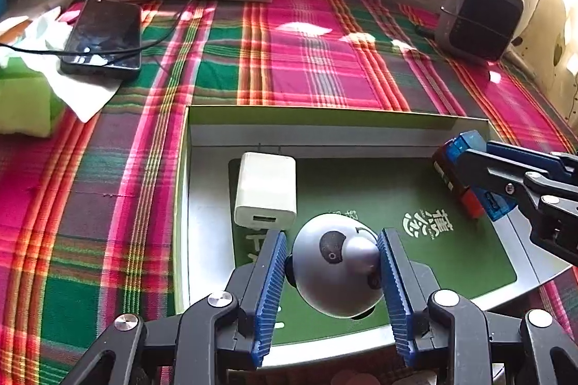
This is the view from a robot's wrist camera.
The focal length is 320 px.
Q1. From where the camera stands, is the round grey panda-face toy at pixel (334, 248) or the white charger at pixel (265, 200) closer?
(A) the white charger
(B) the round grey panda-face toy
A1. B

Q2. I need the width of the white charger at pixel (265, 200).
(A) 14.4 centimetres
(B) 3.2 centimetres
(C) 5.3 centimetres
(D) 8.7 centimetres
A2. B

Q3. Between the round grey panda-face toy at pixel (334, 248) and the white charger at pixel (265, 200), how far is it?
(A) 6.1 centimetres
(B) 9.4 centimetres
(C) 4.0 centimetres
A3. A

